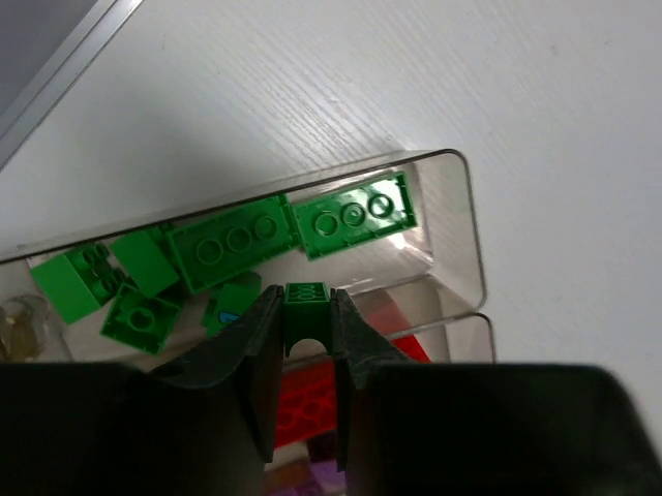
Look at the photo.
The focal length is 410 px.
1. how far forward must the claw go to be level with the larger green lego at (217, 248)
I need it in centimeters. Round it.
5 centimeters
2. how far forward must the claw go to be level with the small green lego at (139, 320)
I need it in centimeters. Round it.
2 centimeters
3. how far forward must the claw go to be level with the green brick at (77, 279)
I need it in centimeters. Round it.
3 centimeters
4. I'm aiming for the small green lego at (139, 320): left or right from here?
left
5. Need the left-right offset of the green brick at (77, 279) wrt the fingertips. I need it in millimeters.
left: 111 millimeters
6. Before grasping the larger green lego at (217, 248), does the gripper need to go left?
yes
